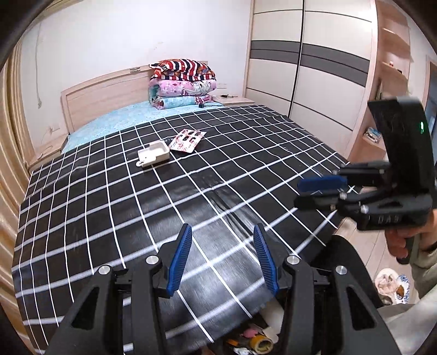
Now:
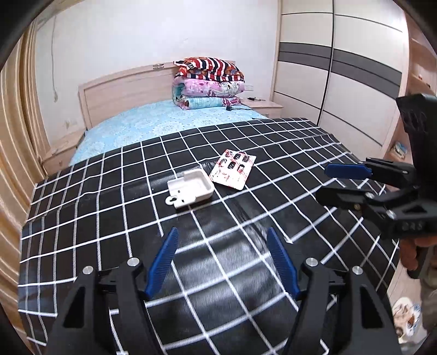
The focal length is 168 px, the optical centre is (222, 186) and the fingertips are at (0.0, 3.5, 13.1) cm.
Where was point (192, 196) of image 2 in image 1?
[154, 157]
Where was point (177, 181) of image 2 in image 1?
[144, 150]
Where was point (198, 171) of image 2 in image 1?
[159, 142]
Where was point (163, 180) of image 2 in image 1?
[135, 152]
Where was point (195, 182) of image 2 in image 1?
[157, 150]
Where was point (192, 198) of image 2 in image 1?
[154, 158]
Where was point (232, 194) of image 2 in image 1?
[184, 156]
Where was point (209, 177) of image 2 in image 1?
[168, 146]
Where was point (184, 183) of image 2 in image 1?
[149, 152]
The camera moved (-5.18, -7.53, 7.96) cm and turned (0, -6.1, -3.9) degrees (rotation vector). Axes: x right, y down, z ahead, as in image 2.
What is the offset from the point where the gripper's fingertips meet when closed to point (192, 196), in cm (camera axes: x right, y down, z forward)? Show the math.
Match in image 1: (154, 157)
Lens distortion: too large to triangulate
Estimated depth ≈ 22.9 cm
Right of the camera = (x - centre x) × depth / focal length = (192 - 222) × 22.9 / 168 = -4.1 cm
Down from the camera = (y - centre y) × depth / focal length = (196 - 186) × 22.9 / 168 = 1.4 cm
Offset = (right, down, depth) - fingertips = (-4.1, 1.4, 22.9) - (0.0, 3.5, 13.1) = (-4.1, -2.1, 9.8) cm
Is that point where the fingertips would close? no
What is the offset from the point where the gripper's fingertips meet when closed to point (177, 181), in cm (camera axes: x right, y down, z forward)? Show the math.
Match in image 1: (144, 150)
Lens distortion: too large to triangulate
Estimated depth ≈ 24.9 cm
Right of the camera ≈ -7.0 cm
Down from the camera ≈ -0.8 cm
Offset = (right, down, depth) - fingertips = (-7.0, -0.8, 24.9) - (0.0, 3.5, 13.1) = (-7.0, -4.3, 11.8) cm
Is that point where the fingertips would close? no
